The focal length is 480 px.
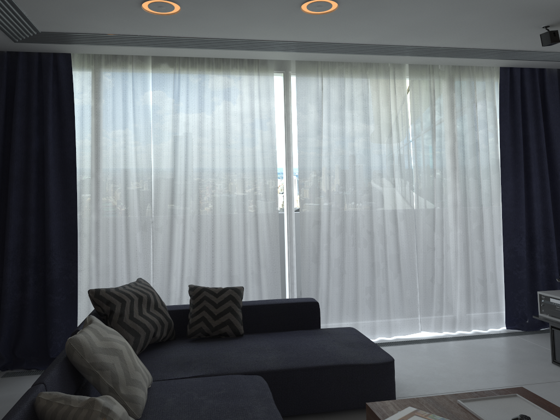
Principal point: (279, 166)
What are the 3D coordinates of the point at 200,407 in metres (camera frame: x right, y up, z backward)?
(-0.37, -1.11, -2.23)

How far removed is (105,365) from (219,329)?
131cm

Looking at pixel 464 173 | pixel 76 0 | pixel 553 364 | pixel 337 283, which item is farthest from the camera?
pixel 464 173

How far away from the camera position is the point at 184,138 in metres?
4.27

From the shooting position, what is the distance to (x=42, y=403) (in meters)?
1.64

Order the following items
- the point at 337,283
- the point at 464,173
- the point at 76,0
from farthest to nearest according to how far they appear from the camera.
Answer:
the point at 464,173 → the point at 337,283 → the point at 76,0

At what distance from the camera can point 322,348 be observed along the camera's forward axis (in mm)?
3113

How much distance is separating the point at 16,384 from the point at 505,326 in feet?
13.9

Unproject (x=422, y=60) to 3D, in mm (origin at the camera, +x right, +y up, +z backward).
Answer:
(1325, 990, -4494)

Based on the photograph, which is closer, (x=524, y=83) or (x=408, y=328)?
(x=408, y=328)

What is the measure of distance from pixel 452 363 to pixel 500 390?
1494 millimetres

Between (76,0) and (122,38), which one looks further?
(122,38)

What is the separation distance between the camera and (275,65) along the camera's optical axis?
14.9 ft

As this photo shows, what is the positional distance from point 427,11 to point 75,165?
3.00 meters

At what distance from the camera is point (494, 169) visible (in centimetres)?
476

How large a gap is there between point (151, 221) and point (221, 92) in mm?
1297

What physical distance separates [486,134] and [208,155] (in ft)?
8.89

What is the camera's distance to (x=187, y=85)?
14.1 feet

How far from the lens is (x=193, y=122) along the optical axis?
4.34 m

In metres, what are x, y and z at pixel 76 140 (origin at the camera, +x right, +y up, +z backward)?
(-1.74, 0.22, -4.13)

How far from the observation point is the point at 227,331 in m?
3.36

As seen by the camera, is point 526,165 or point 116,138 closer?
point 116,138

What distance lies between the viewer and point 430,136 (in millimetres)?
4606
